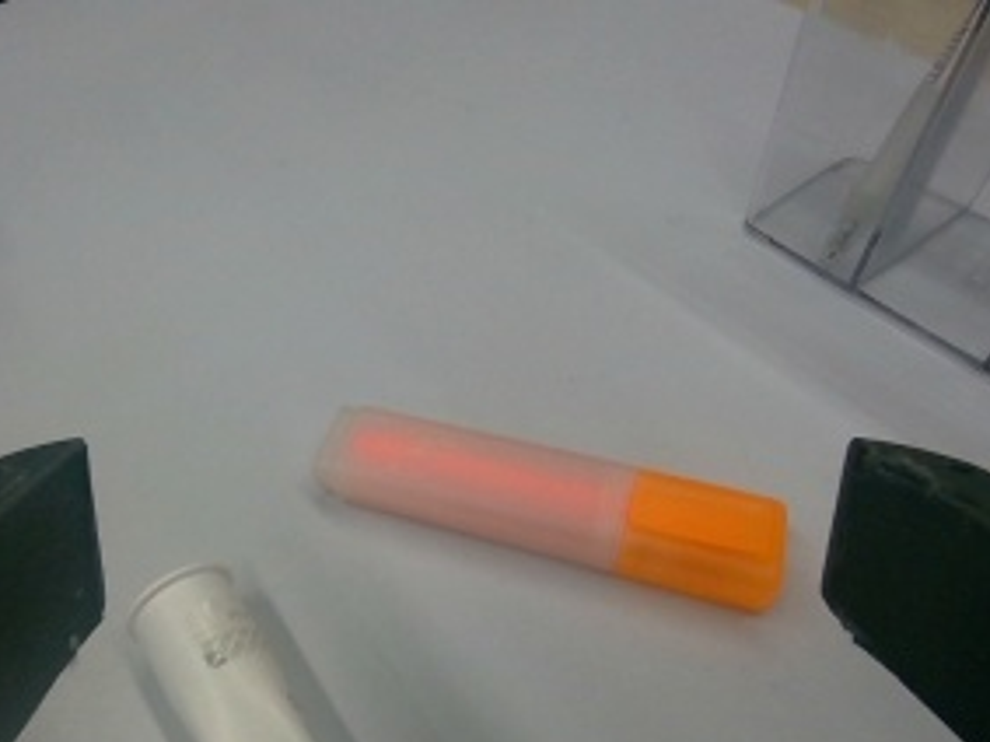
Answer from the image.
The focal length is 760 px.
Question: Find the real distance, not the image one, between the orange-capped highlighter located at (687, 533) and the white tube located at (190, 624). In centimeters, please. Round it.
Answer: 11 cm

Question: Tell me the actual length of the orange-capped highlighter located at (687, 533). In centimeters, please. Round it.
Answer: 11 cm

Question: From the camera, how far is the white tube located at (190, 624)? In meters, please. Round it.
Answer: 0.16 m

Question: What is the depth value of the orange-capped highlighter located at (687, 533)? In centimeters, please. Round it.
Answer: 17 cm

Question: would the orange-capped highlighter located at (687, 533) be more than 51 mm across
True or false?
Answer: false

